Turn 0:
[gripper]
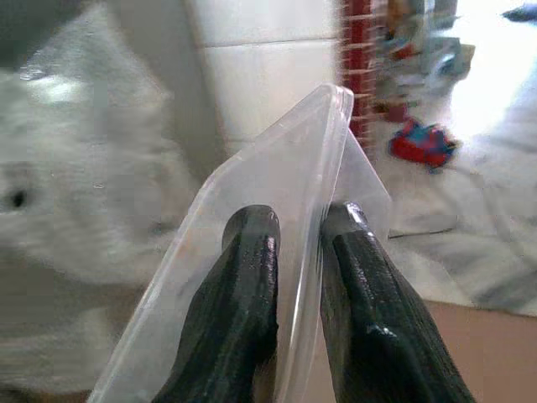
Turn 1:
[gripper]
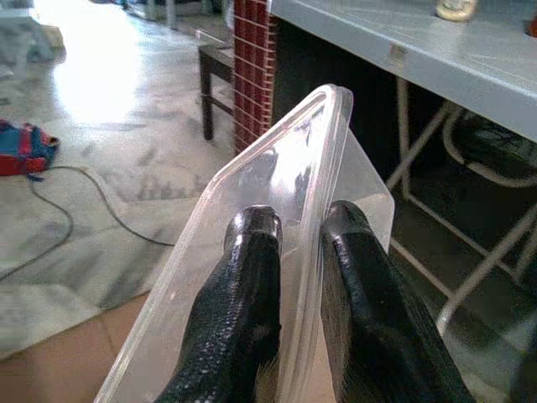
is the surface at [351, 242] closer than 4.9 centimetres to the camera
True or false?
False
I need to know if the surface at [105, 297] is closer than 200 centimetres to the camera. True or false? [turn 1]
True
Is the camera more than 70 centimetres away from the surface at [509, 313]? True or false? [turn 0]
True
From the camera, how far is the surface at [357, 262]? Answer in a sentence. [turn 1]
Its depth is about 6.9 centimetres.
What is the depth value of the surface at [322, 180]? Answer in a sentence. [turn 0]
The camera is 9.9 centimetres from the surface at [322, 180].
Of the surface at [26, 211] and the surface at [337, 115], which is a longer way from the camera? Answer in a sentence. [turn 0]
The surface at [26, 211] lies farther out.
